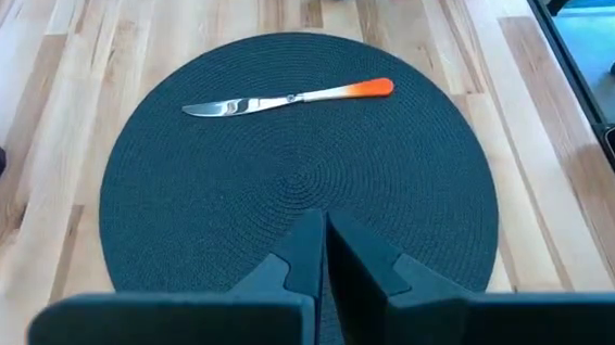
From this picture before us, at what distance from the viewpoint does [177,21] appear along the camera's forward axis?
440 millimetres

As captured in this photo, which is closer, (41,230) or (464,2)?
(41,230)

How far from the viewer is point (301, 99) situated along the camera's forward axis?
387mm

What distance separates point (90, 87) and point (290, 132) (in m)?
0.240

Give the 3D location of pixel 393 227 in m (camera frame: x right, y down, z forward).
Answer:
(0.079, 0.051, 0.329)

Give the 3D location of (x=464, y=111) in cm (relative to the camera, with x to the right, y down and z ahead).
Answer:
(17.1, -6.7, 38.7)

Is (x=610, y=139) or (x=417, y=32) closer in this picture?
(x=610, y=139)

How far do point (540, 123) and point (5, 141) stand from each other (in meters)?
0.574

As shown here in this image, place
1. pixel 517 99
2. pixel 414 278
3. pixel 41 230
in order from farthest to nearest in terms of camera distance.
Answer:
pixel 517 99 → pixel 41 230 → pixel 414 278

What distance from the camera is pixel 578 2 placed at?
58.29 inches

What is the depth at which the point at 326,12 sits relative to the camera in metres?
0.450

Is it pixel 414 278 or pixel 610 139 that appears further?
pixel 610 139

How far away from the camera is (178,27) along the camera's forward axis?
0.435 metres

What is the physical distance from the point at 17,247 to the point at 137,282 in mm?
123

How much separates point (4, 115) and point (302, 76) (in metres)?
0.335

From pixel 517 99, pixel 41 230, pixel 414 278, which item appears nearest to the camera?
pixel 414 278

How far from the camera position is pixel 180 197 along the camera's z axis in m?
0.337

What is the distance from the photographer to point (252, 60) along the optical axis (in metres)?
0.411

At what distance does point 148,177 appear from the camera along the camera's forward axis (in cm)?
34.6

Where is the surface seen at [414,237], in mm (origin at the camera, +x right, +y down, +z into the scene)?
(97, 59, 325)

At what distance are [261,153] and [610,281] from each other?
13.13 inches

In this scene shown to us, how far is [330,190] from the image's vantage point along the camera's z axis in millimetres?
343

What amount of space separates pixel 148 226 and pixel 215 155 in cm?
9.3
